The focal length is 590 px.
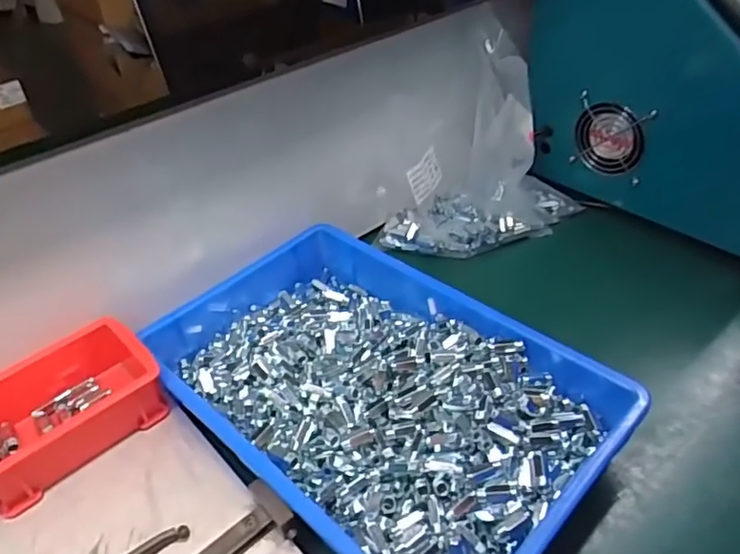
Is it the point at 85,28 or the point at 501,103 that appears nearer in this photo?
the point at 501,103

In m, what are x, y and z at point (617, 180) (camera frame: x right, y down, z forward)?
(0.293, -0.114, 0.713)

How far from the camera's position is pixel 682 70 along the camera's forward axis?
60.0cm

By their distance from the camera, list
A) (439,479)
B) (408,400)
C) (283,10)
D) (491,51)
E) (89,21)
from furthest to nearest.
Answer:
1. (89,21)
2. (283,10)
3. (491,51)
4. (408,400)
5. (439,479)

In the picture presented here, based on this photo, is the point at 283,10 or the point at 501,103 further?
the point at 283,10

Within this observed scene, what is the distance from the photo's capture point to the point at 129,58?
2.019 meters

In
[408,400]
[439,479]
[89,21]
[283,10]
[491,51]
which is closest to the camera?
[439,479]

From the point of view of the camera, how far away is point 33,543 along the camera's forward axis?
16.36 inches

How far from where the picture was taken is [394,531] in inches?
16.02

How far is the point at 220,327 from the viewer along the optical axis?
58.0 cm

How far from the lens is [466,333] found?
514mm

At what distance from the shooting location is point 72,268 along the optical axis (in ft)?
1.798

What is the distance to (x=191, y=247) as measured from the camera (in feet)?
1.990

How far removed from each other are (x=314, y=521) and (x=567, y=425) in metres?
0.212

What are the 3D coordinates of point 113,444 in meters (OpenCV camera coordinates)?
(-0.208, 0.136, 0.472)

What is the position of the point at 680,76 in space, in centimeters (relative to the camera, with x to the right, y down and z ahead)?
(31.2, -20.2, 60.6)

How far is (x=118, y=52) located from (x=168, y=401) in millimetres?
1920

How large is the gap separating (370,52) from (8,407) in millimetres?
477

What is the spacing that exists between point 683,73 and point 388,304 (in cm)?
37.3

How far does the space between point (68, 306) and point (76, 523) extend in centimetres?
21.2

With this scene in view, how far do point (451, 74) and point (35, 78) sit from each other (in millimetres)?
2147

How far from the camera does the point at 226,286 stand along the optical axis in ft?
1.899

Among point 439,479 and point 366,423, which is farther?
point 366,423
